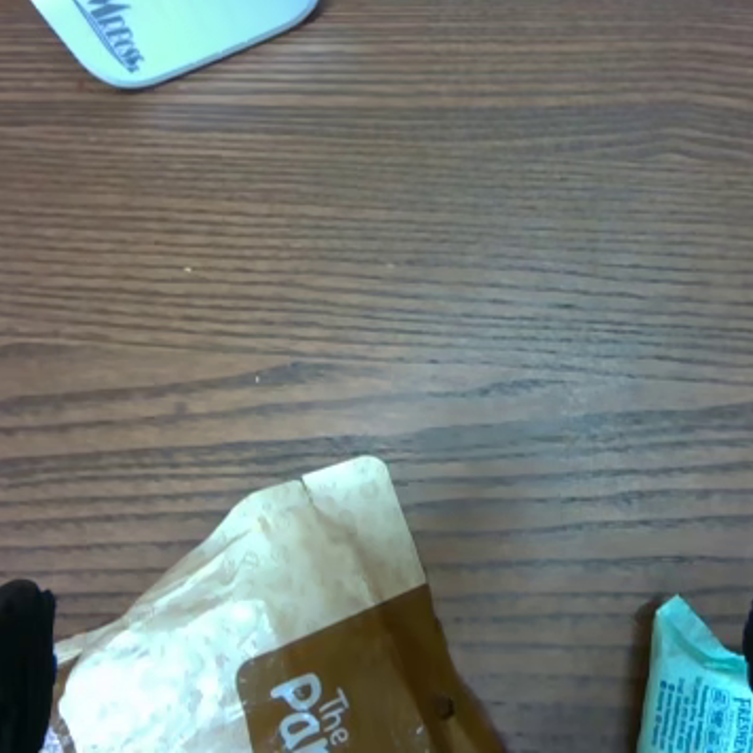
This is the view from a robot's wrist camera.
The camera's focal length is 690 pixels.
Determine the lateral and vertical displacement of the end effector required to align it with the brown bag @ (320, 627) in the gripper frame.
2.8 cm to the left, 7.7 cm down
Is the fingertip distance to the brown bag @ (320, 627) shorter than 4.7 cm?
no
